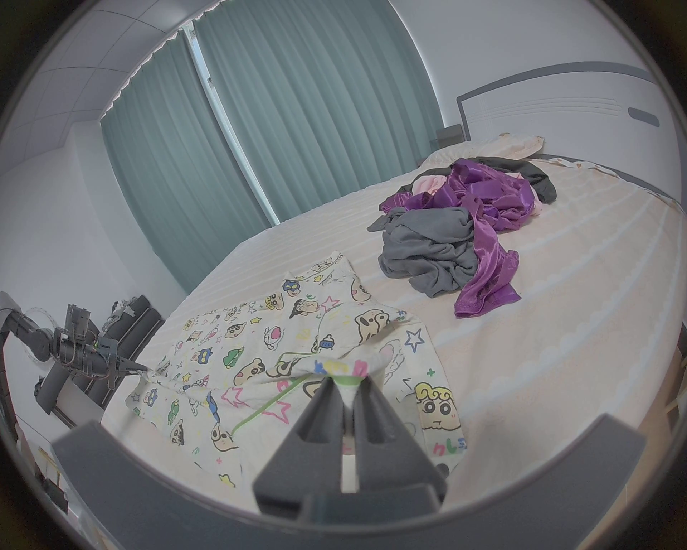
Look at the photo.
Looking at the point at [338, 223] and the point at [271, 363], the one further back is the point at [338, 223].
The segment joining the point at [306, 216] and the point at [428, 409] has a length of 1.085 m.
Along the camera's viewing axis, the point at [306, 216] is 1.061 m out.
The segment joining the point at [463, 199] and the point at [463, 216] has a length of 0.050 m.
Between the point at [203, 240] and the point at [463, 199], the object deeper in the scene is the point at [203, 240].
